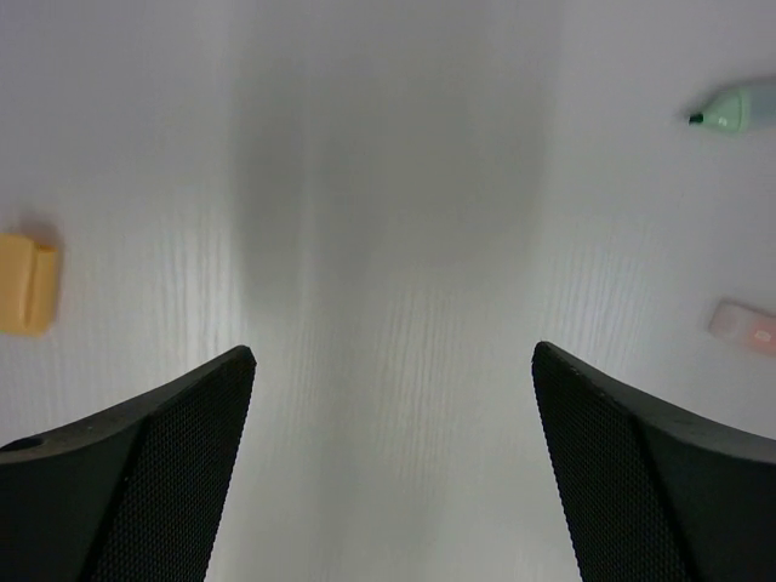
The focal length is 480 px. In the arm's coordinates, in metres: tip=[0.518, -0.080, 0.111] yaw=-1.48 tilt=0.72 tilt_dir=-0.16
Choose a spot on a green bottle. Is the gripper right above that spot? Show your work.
Green bottle: pixel (745, 108)
Going straight down, the gripper lands at: (352, 294)
Gap right in the image ≈ 0.213 m
Gap up in the image ≈ 0.096 m
Image right, in the arm's axes = (cos(yaw), sin(yaw)) = (cos(-1.48), sin(-1.48)) = (0.091, -0.996)
Image up, in the arm's axes = (-sin(yaw), cos(yaw)) = (0.996, 0.091)
Move = gap right × image right + gap up × image up = 0.213 × (0.091, -0.996) + 0.096 × (0.996, 0.091) = (0.115, -0.203) m
Goal = tip + move = (0.518, -0.080) + (0.115, -0.203) = (0.633, -0.283) m
Distance to move = √(0.115² + (-0.203)²) = 0.233 m
Lined up (within 0.02 m)? 0.233 ≥ 0.02, so no
